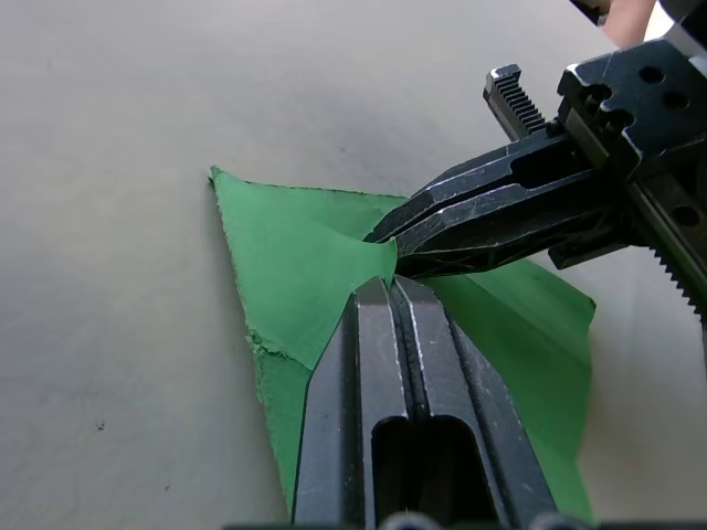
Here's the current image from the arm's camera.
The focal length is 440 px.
What's the as-the-crow-flies distance from the spot at pixel x=167, y=485 to the spot at pixel x=147, y=455? In m, please.
around 0.007 metres
is the spot at pixel x=362, y=260 closer than 0.06 metres to the camera
Yes or no?
no
Seen from the camera, which is farther off, the spot at pixel x=611, y=246 or the spot at pixel x=147, y=455?
the spot at pixel x=611, y=246
